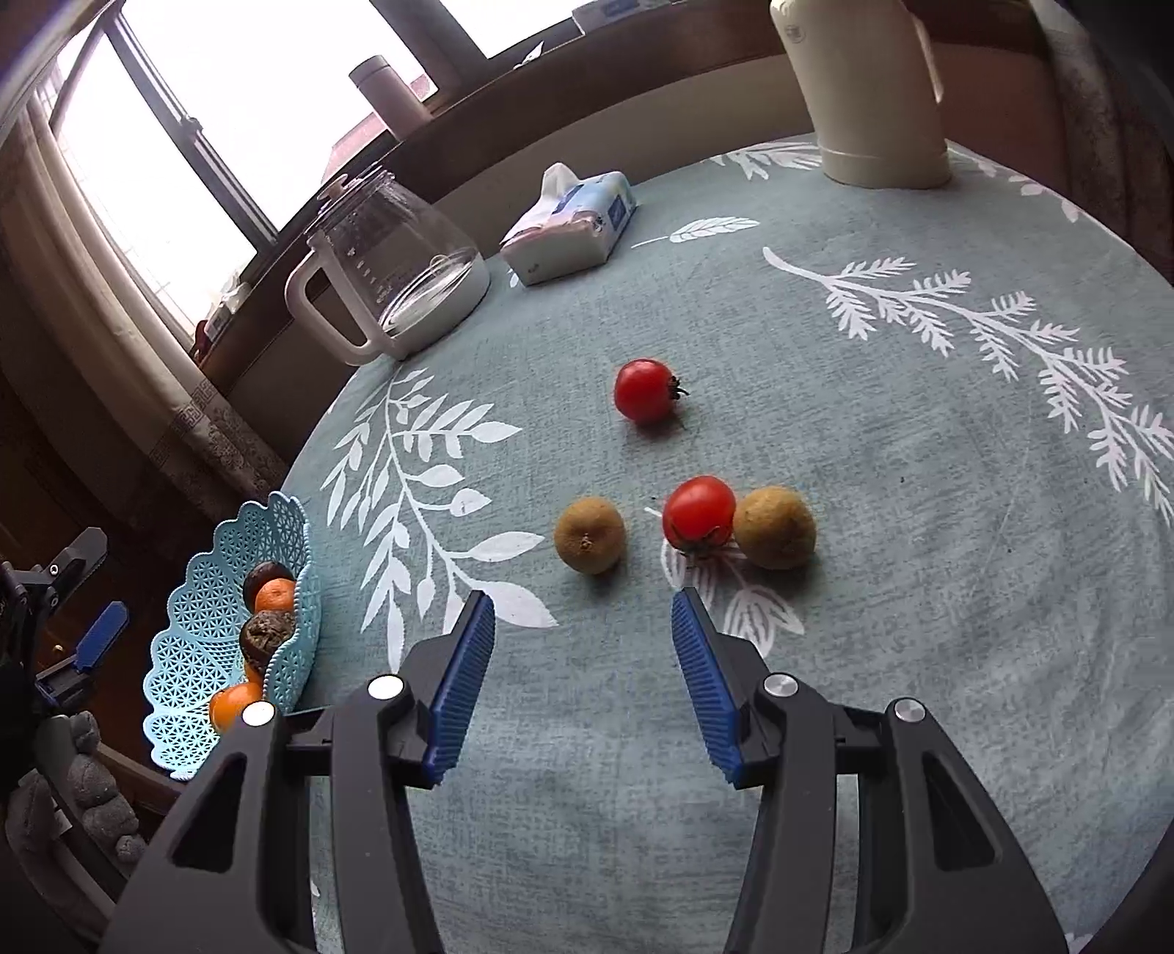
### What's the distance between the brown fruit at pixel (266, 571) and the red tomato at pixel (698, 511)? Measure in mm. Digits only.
273

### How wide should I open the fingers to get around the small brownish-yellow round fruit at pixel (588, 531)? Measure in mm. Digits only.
27

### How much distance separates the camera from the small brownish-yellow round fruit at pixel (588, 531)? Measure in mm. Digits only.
161

